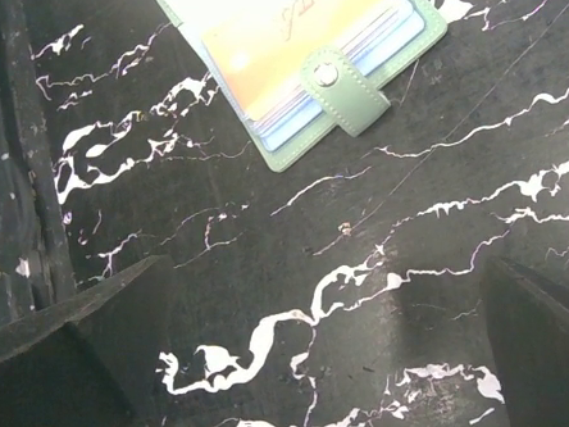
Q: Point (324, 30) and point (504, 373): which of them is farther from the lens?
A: It would be point (324, 30).
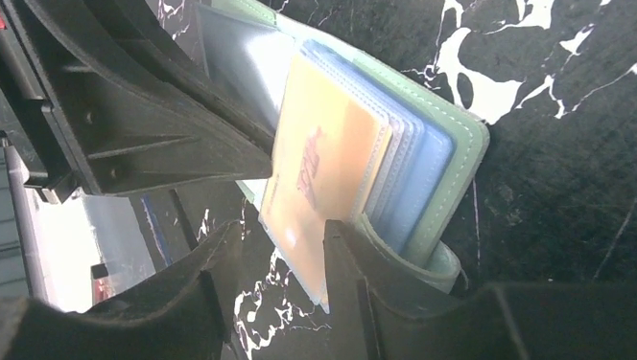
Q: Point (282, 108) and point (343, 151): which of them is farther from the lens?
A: It would be point (282, 108).
